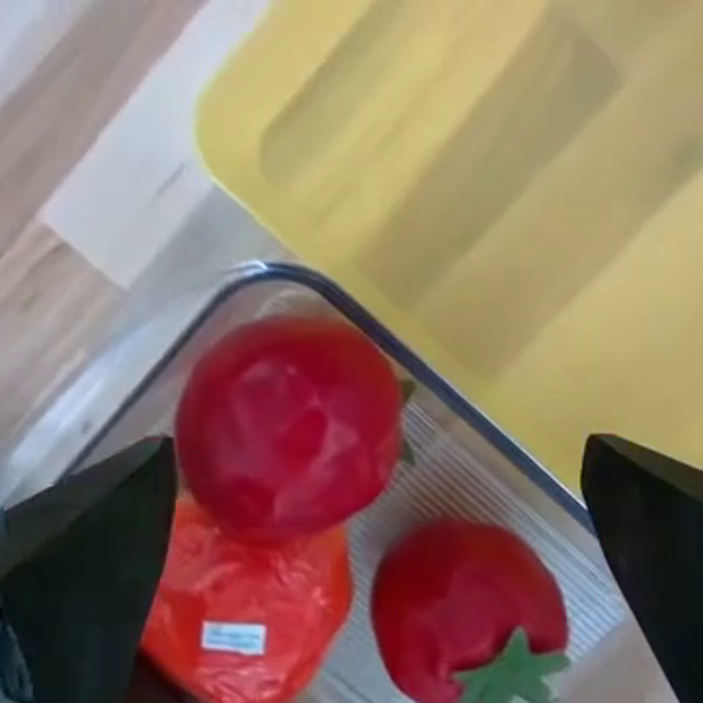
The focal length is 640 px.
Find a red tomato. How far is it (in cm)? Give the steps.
Position in the image: (288, 432)
Opposite edges: (176, 429), (401, 429)
Span in pixels = 401 − 176 = 225 px
Real span ≈ 6.4 cm
Depth = focal length × real span / span in pixels = 640 × 6.4 / 225 = 18.2 cm
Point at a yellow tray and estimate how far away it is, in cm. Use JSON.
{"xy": [610, 184], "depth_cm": 23.4}
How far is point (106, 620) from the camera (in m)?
0.080
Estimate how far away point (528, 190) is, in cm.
23.5
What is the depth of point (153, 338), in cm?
24.6
